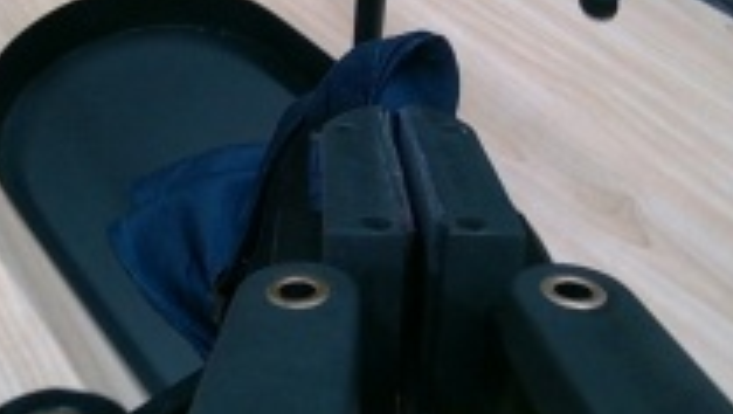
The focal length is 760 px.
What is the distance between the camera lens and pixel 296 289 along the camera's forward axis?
7.5cm

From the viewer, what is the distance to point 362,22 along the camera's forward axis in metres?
0.291

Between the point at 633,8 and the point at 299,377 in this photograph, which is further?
the point at 633,8

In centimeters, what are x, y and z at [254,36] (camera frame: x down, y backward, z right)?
(-8.9, -39.2, -5.9)

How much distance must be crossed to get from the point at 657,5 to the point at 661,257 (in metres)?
0.180

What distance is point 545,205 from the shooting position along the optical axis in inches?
13.77

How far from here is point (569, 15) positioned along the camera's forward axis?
1.420 feet

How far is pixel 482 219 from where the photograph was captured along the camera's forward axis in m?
0.082

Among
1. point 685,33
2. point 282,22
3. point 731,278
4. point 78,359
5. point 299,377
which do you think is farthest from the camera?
point 685,33

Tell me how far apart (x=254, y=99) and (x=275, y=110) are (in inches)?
0.51

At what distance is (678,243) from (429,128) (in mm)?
273

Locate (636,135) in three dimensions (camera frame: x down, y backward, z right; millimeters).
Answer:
(-36, -381, 133)

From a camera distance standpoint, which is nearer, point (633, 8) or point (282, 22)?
point (282, 22)

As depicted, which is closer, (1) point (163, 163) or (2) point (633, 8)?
(1) point (163, 163)

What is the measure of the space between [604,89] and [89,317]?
27.4cm

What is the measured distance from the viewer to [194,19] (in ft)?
1.316

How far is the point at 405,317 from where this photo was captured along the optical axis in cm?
8.5

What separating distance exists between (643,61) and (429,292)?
37.0cm

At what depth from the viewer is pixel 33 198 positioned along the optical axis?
1.092 ft

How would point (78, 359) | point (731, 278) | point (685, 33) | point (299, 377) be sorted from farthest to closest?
point (685, 33) > point (731, 278) > point (78, 359) > point (299, 377)

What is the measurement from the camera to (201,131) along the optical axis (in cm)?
36.1

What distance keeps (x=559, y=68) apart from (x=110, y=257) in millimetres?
247

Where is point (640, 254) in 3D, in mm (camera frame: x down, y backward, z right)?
(20, -338, 118)
